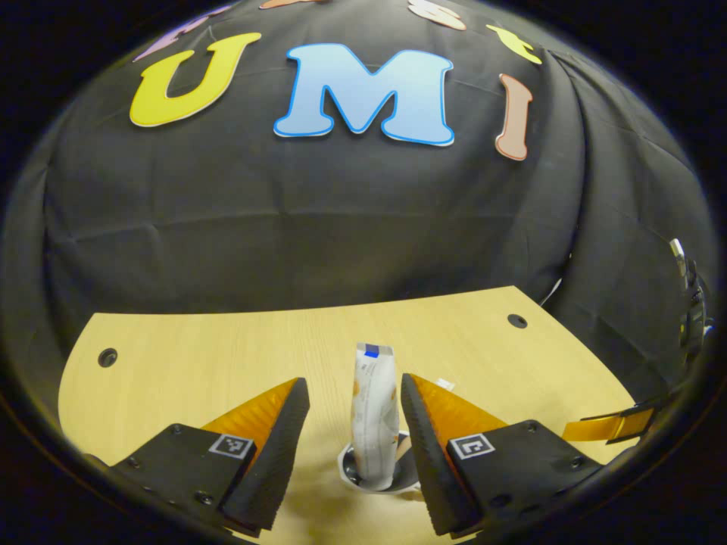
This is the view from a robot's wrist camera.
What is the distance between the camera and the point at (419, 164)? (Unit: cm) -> 49.4 cm
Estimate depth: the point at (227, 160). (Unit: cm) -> 39.7 cm
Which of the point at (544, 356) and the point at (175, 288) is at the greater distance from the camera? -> the point at (175, 288)
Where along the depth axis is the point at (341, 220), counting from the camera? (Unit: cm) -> 53.4 cm
